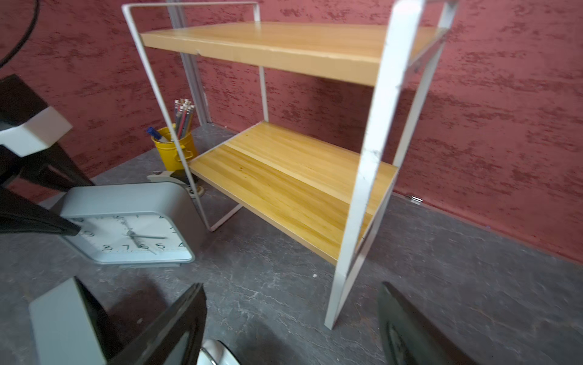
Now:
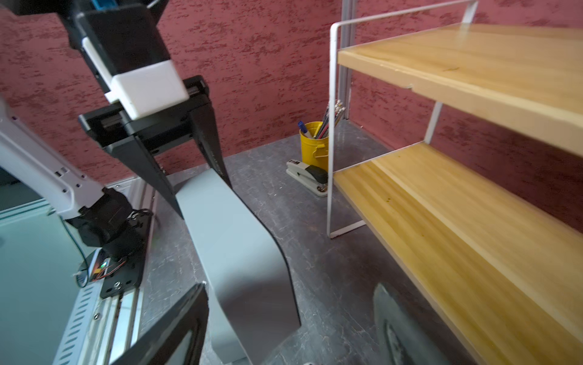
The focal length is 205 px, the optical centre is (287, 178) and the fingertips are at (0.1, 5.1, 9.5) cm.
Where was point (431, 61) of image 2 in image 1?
[215, 35]
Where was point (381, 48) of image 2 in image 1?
[180, 31]
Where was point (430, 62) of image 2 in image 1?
[214, 35]
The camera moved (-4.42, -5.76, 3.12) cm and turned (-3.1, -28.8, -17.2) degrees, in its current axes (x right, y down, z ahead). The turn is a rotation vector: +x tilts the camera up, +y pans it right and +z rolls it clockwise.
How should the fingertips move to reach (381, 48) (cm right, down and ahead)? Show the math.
In image 1: (180, 31)
Lens distortion: small
Without the rotation = (180, 31) rotated by (3.1, 28.8, 17.2) degrees = (335, 15)
Parallax in x = 335 − 381 = -46 px
Pixels from centre = 335 − 287 = 48 px
Depth = (focal length × move right − pixels from centre × move ahead) / parallax = (205 × (-4.42) − 48 × 3.12) / (-46) = (-906.1 − 149.76) / (-46) = -1055.86 / (-46) = 23.0 cm
Right of the camera ≈ 10.5 cm
Down from the camera ≈ -13.6 cm
From the fingertips = (right, down, depth) − fingertips = (10.5, -13.6, 23.0) − (0.1, 5.1, 9.5) = (10.4, -18.7, 13.5) cm
Between the fingers? no
